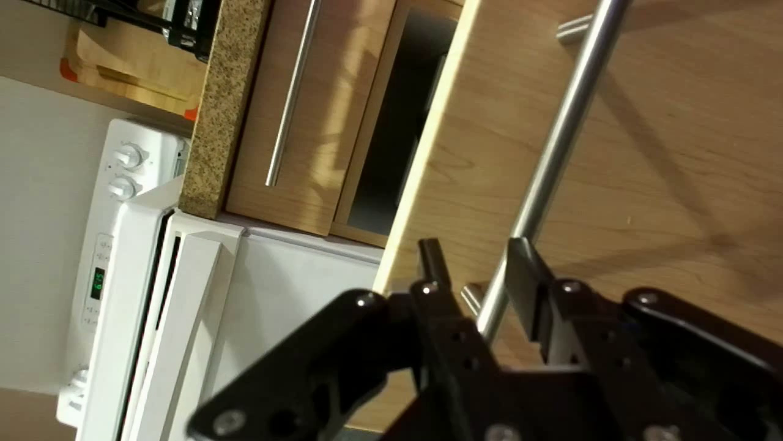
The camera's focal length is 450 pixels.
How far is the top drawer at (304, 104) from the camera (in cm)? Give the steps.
Actual size ~ 12.2 cm
Endpoints: (252, 91), (360, 119)
Apparent size = sqrt((360 - 252)**2 + (119 - 91)**2) = 112 px
Distance from the camera = focal length * actual size / apparent size = 450 * 12.2 / 112 = 49.0 cm
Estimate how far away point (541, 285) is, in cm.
13.4
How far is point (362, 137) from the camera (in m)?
0.537
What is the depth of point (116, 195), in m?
0.961
